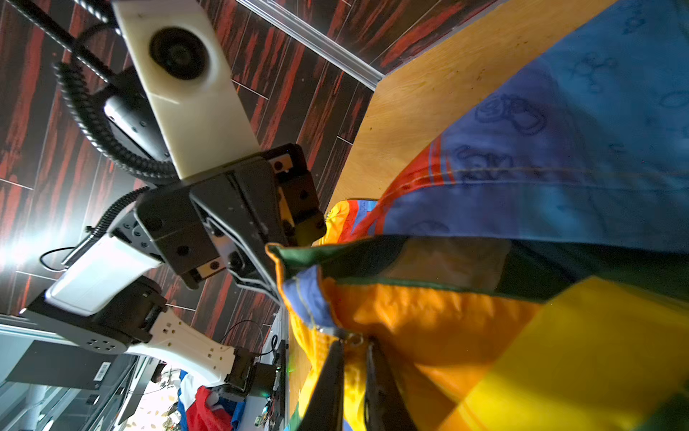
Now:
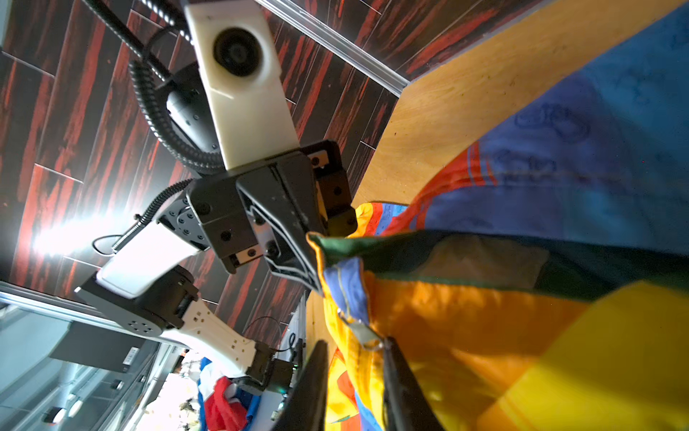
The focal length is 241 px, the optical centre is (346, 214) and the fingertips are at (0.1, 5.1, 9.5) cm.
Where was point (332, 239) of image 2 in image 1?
[291, 249]
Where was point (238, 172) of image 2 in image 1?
[192, 182]
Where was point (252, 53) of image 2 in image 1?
[196, 54]
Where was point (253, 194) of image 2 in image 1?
[208, 206]
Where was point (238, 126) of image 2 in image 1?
[188, 133]
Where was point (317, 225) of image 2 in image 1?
[277, 235]
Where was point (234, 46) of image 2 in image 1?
[175, 47]
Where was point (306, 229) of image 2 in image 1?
[266, 240]
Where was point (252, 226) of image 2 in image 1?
[211, 238]
